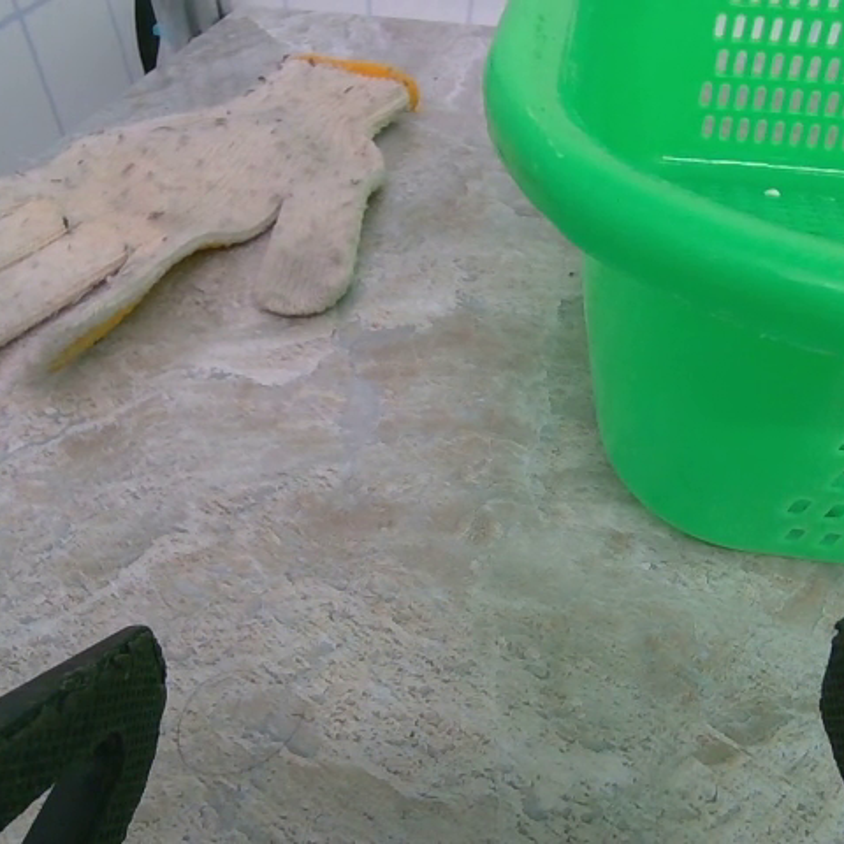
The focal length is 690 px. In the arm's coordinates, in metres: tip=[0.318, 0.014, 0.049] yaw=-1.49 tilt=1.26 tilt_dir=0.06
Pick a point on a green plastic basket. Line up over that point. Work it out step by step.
Green plastic basket: at (797, 185)
Spot straight below the gripper: (481, 775)
Gap right in the picture ≈ 0.131 m
Gap up in the picture ≈ 0.227 m
Picture right, in the arm's axes = (cos(yaw), sin(yaw)) = (cos(-1.49), sin(-1.49)) = (0.081, -0.997)
Picture up, in the arm's axes = (-sin(yaw), cos(yaw)) = (0.997, 0.081)
Move = gap right × picture right + gap up × picture up = 0.131 × (0.081, -0.997) + 0.227 × (0.997, 0.081) = (0.237, -0.112) m
New position = tip + move = (0.318, 0.014) + (0.237, -0.112) = (0.555, -0.098) m
Length of the move = √(0.237² + (-0.112)²) = 0.262 m
Lined up already (within 0.02 m)? 0.262 ≥ 0.02, so no
